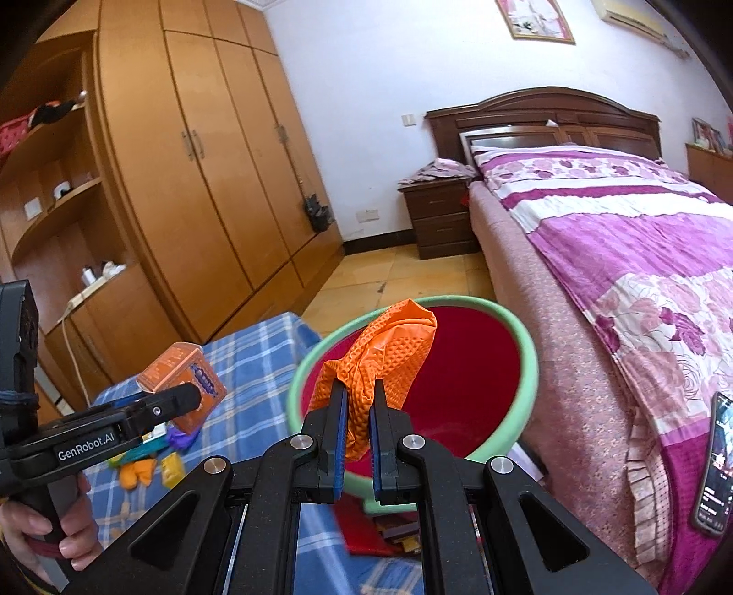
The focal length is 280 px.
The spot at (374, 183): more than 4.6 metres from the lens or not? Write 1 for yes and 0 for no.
0

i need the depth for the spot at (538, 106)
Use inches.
Its depth is about 49.5 inches.

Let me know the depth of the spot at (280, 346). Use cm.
42.1 centimetres from the camera.

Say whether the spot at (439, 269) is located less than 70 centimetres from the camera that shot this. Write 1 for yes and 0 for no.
0

